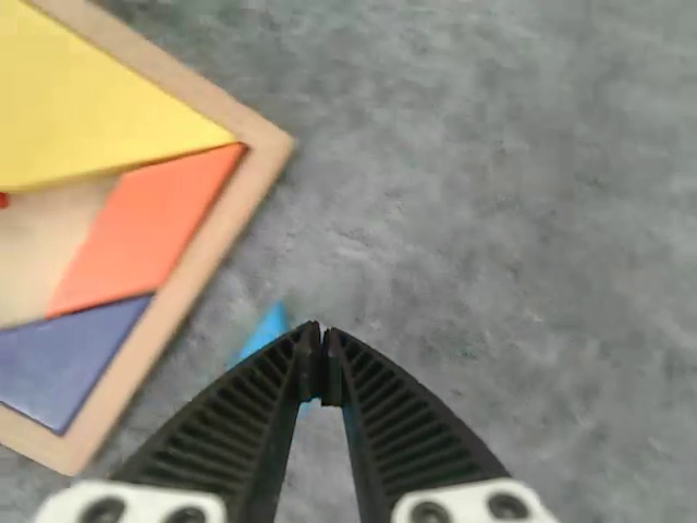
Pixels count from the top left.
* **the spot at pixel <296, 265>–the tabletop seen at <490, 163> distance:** 8cm.
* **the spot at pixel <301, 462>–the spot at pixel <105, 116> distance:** 13cm.
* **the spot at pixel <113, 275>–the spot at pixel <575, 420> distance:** 16cm.
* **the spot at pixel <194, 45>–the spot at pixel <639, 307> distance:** 18cm.
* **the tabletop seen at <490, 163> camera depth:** 17cm.
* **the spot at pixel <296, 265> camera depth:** 17cm.
